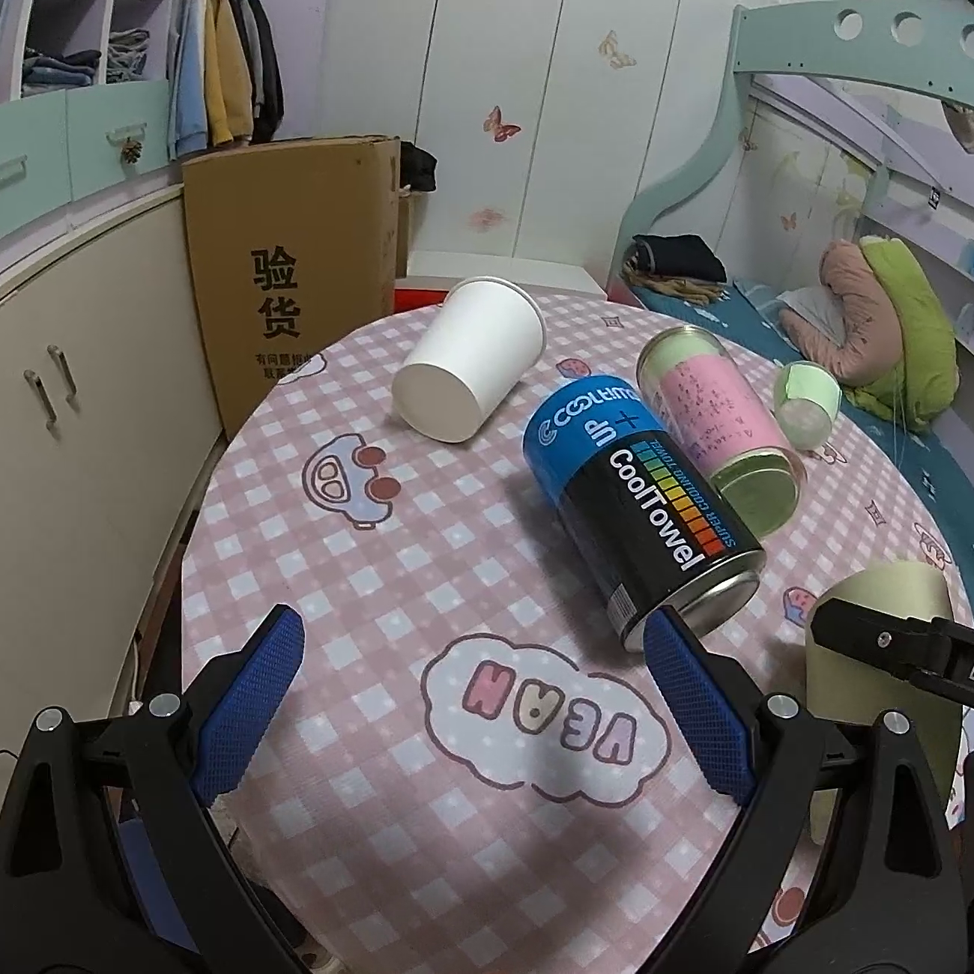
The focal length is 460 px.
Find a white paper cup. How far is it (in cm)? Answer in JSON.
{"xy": [473, 360], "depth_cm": 23.1}
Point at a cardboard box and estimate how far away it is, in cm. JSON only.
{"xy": [294, 270], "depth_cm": 85.1}
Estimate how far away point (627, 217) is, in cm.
140.5
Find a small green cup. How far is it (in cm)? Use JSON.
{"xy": [807, 394], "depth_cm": 27.3}
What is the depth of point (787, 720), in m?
0.061
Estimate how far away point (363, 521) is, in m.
0.211
